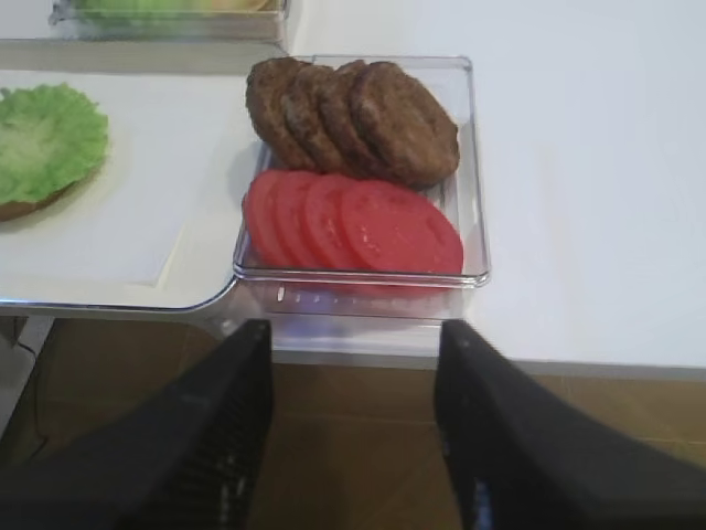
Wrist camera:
(1) Report the point-to-point distance between pixel <446, 139> and pixel <210, 306>. (in cm)
Solution: 19.0 cm
(2) What depth would a depth sensor at the camera report for pixel <145, 467>? (in cm)
Solution: 6.0 cm
(3) So how far away from us is pixel <135, 151> in this picture? (in cm)
Solution: 40.0 cm
(4) What's the distance from my viewpoint to pixel <210, 306>? (in cm)
Solution: 29.7 cm
(5) What's the z-distance of pixel <94, 254> from the camera? (in cm)
Solution: 34.3 cm
